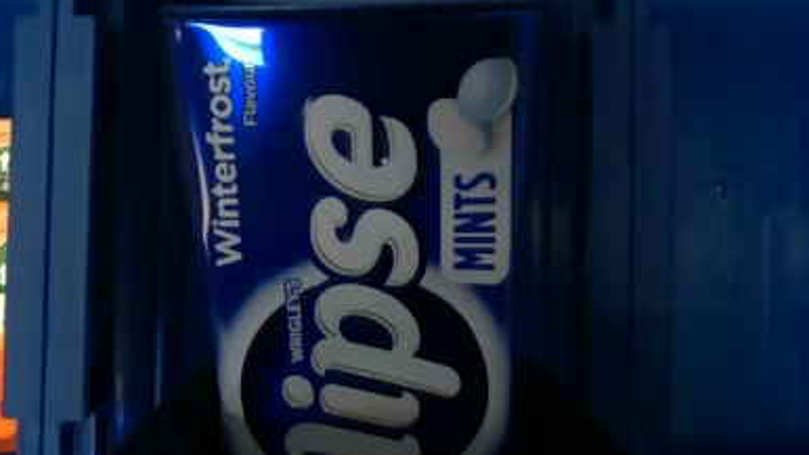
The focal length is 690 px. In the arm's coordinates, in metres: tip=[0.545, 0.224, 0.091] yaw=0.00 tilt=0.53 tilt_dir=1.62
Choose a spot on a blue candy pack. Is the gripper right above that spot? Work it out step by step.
Blue candy pack: at (357, 107)
Spot straight below the gripper: (390, 357)
Offset right in the image ≈ -0.003 m
Offset up in the image ≈ 0.034 m
Image right, in the arm's axes = (cos(yaw), sin(yaw)) = (cos(0.00), sin(0.00)) = (1.000, 0.000)
Image up, in the arm's axes = (-sin(yaw), cos(yaw)) = (0.000, 1.000)
Move = offset right × image right + offset up × image up = -0.003 × (1.000, 0.000) + 0.034 × (0.000, 1.000) = (-0.003, 0.034) m
Target = tip + move = (0.545, 0.224) + (-0.003, 0.034) = (0.542, 0.258) m
Distance to move = √((-0.003)² + 0.034²) = 0.034 m
Lined up (within 0.02 m)? 0.034 ≥ 0.02, so no
